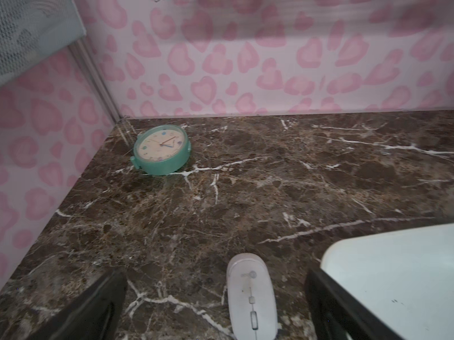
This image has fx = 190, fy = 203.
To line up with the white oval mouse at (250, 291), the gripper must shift right.
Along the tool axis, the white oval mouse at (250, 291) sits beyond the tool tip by 3.3 inches.
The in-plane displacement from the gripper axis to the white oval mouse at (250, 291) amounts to 1.7 inches right and 5.7 inches down.
